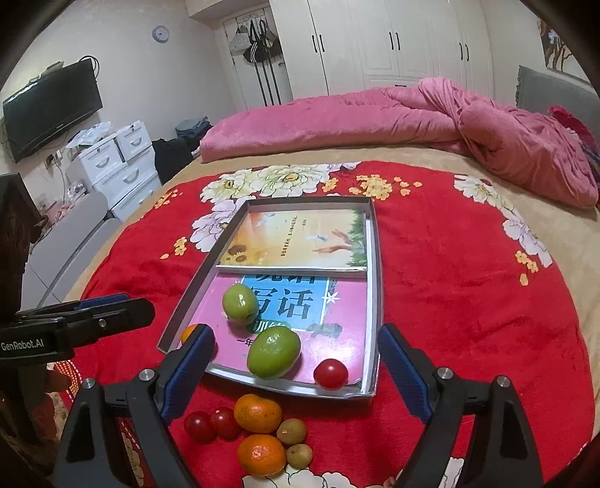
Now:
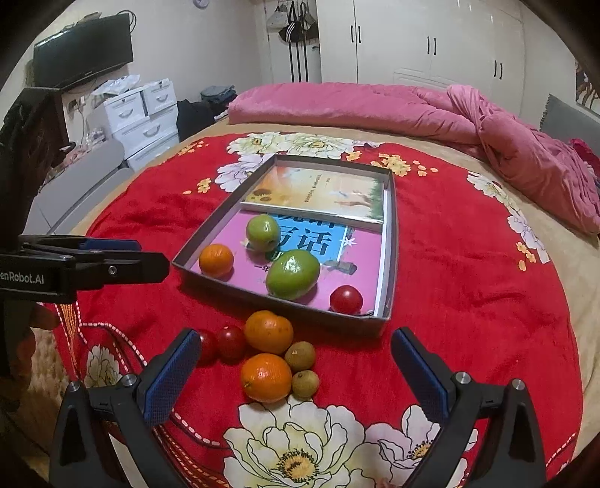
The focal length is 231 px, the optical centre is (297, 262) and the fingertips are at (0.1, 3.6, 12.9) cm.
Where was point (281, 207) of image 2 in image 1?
[257, 268]
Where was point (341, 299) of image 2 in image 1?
[325, 375]
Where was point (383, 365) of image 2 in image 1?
[374, 432]
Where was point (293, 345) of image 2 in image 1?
[283, 423]
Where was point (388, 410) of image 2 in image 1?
[382, 473]
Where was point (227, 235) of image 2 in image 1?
[207, 306]
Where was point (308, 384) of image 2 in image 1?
[301, 459]
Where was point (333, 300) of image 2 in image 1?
[317, 376]
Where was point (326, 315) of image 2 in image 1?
[309, 397]
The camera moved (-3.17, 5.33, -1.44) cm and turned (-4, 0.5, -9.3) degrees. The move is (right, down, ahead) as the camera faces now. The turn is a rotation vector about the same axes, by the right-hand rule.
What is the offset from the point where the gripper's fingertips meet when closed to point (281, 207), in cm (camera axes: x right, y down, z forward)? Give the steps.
Match in image 1: (257, 268)
Lens distortion: small
Corrected for the turn = (257, 268) rotated by (4, -0.5, 9.3) degrees = (256, 245)
Disparity in y = 245 - 207 = 38 px
Pixels from centre = 245 - 262 = -17 px
Depth = (focal length * move down - pixels from centre * move ahead) / disparity = (231 * 5.33 - (-17) * (-1.44)) / 38 = (1231.23 - 24.48) / 38 = 1206.75 / 38 = 31.8 cm
Right of the camera ≈ -2.3 cm
Down from the camera ≈ -7.7 cm
From the fingertips = (right, down, depth) - fingertips = (-2.3, -7.7, 31.8) - (0.1, 3.6, 12.9) = (-2.4, -11.3, 18.9) cm
Between the fingers? no
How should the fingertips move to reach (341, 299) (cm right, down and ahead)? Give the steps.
Match in image 1: (325, 375)
Lens distortion: too large to triangulate
Estimated depth ≈ 19.8 cm
Right of the camera = (x - centre x) * depth / focal length = (341 - 297) * 19.8 / 231 = 3.8 cm
Down from the camera = (y - centre y) * depth / focal length = (299 - 262) * 19.8 / 231 = 3.2 cm
From the fingertips = (right, down, depth) - fingertips = (3.8, 3.2, 19.8) - (0.1, 3.6, 12.9) = (3.7, -0.4, 6.9) cm
Between the fingers? no
